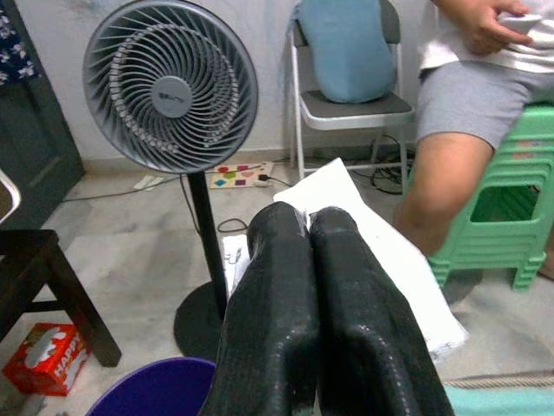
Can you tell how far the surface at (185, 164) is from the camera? 584 mm
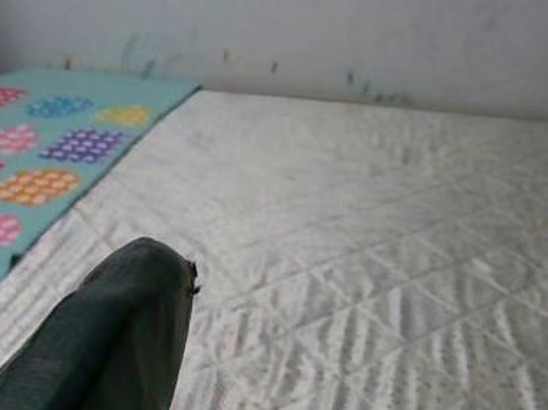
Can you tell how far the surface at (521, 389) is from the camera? 604 mm
